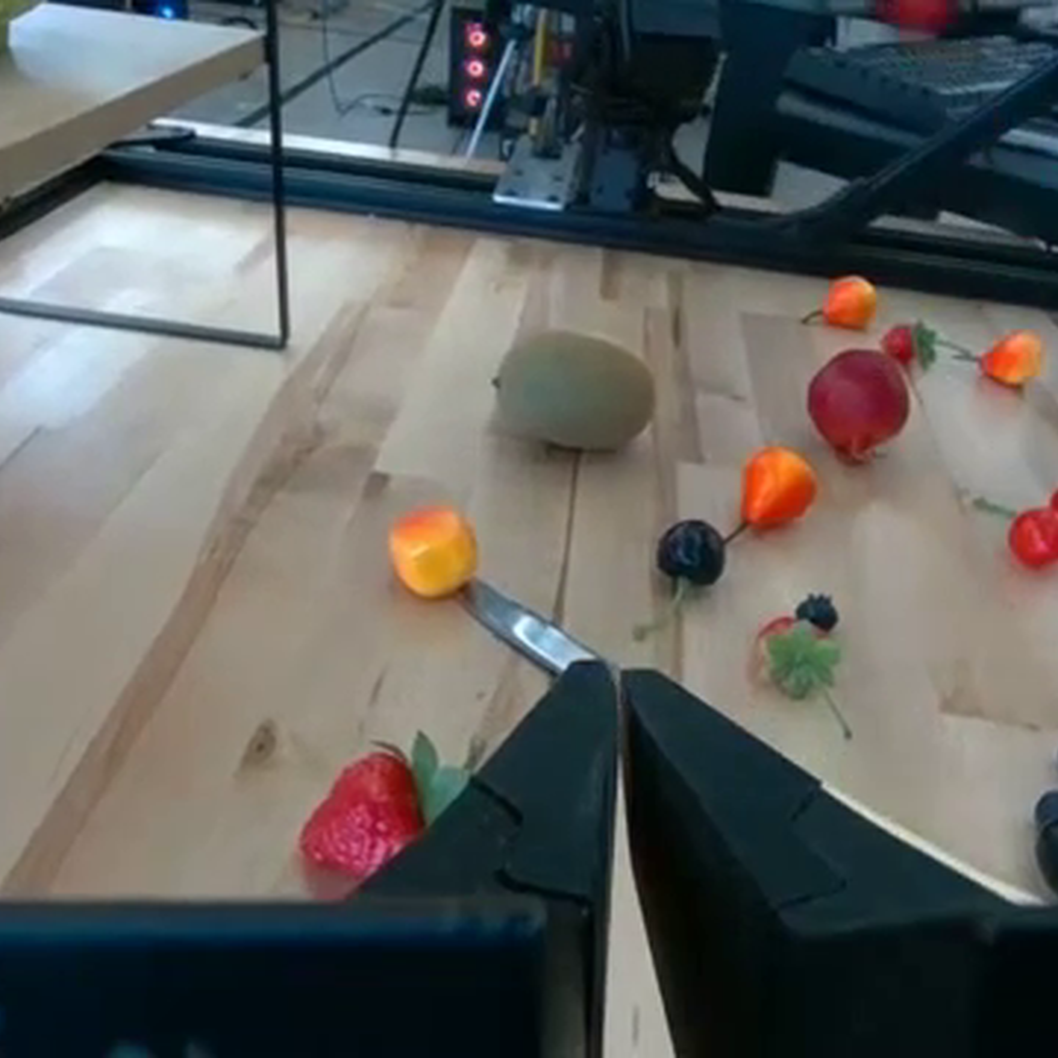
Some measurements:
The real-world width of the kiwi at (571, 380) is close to 70 millimeters.
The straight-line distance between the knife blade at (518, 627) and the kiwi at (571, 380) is 132 millimeters.
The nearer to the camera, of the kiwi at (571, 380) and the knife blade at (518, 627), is the knife blade.
